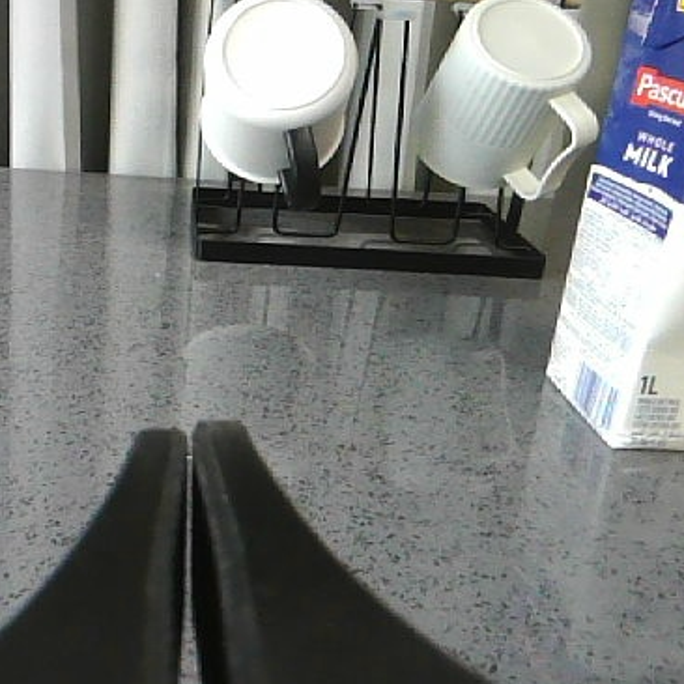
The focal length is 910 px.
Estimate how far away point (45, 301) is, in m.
0.51
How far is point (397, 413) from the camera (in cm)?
41.2
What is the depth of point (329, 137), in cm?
54.6
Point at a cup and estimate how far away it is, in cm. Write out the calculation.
Location: (516, 58)
Edges: (471, 190), (563, 13)
Apparent span = √((563 − 471)² + (190 − 13)²) = 199 px
Physical span ≈ 11.8 cm
Depth = focal length × physical span ÷ apparent span = 910 × 11.8 ÷ 199 = 54.0 cm
